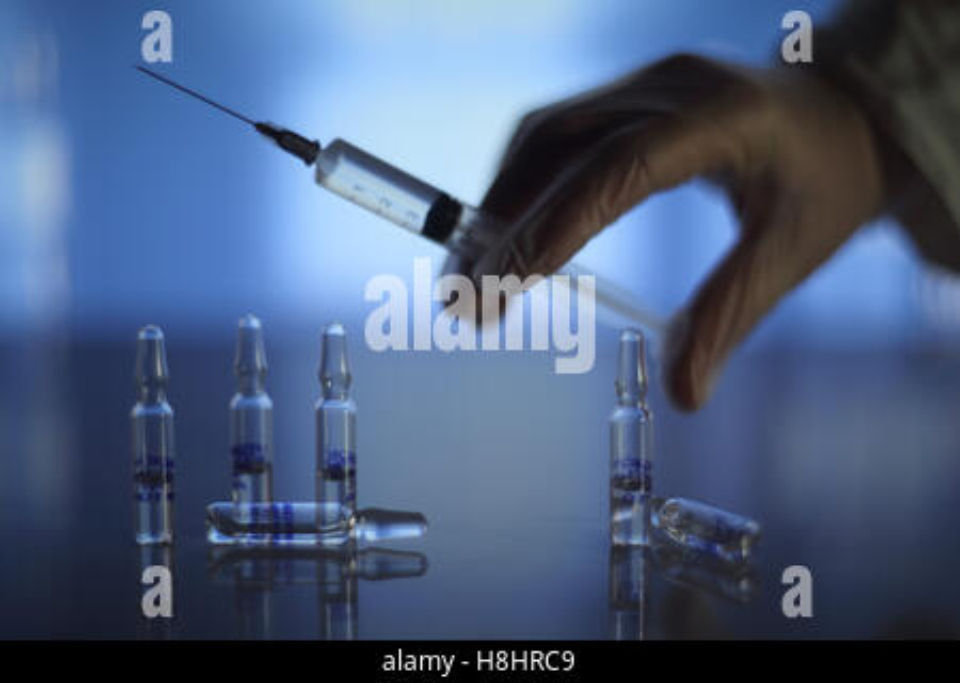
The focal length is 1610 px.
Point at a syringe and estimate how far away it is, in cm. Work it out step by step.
Position in the image: (412, 203)
Endpoints: (135, 67), (660, 323)
Apparent size = √((660 − 135)² + (323 − 67)²) = 584 px
Real size ≈ 16.8 cm
Depth = focal length × real size ÷ apparent size = 1610 × 16.8 ÷ 584 = 46.3 cm
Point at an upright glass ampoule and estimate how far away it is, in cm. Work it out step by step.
Position in the image: (152, 440)
Endpoints: (150, 325), (154, 543)
Apparent size = √((154 − 150)² + (543 − 325)²) = 218 px
Real size ≈ 6.0 cm
Depth = focal length × real size ÷ apparent size = 1610 × 6.0 ÷ 218 = 44.3 cm
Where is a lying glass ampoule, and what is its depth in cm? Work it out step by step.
Position in the image: (308, 523)
Endpoints: (208, 523), (425, 526)
Apparent size = √((425 − 208)² + (526 − 523)²) = 217 px
Real size ≈ 5.8 cm
Depth = focal length × real size ÷ apparent size = 1610 × 5.8 ÷ 217 = 43.0 cm
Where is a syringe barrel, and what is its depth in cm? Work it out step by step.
Position in the image: (387, 191)
Endpoints: (318, 156), (455, 225)
Apparent size = √((455 − 318)² + (225 − 156)²) = 153 px
Real size ≈ 4.4 cm
Depth = focal length × real size ÷ apparent size = 1610 × 4.4 ÷ 153 = 46.3 cm
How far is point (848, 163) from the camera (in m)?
0.455
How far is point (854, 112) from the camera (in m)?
0.456
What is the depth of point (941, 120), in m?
0.443
